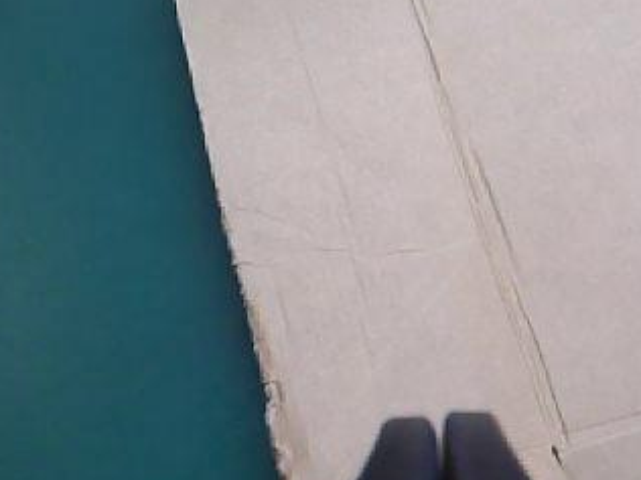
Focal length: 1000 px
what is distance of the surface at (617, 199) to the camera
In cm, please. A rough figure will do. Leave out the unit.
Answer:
37
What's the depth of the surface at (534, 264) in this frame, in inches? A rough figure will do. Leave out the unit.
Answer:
14
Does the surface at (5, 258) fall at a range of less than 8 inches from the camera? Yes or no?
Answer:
no
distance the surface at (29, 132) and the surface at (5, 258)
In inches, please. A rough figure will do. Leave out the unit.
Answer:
2
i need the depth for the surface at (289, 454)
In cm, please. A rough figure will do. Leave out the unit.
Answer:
35
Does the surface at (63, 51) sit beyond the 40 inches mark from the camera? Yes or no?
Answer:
no
